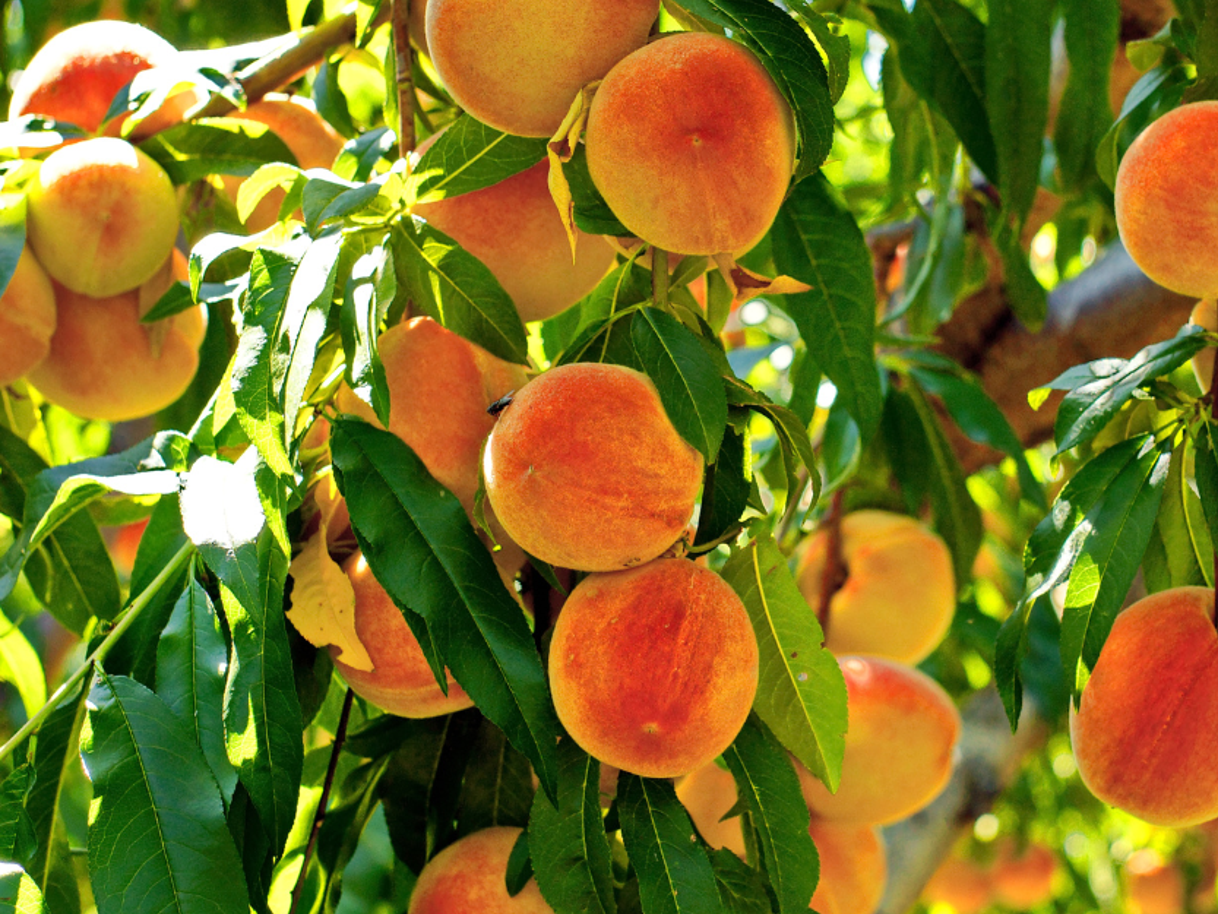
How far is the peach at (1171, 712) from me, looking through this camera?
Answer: 30.9 inches
